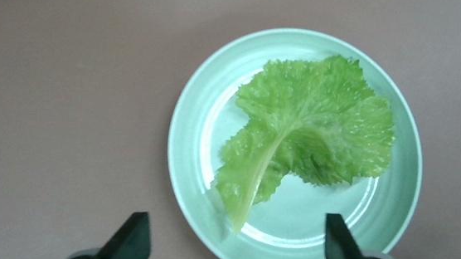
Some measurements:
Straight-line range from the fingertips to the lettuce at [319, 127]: 10.9 cm.
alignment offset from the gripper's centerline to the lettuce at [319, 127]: Right: 5.7 cm / up: 4.4 cm.
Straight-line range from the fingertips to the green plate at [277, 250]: 7.9 cm.
